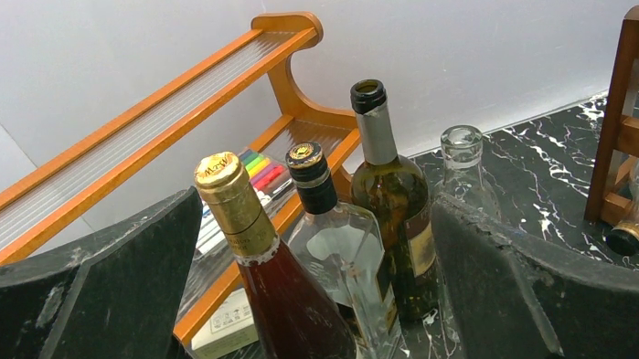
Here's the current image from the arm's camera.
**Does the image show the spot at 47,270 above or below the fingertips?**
Below.

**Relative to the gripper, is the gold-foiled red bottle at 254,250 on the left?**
Yes.

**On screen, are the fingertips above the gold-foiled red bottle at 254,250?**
Yes.

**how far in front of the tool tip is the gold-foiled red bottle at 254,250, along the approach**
Approximately 2.8 cm.

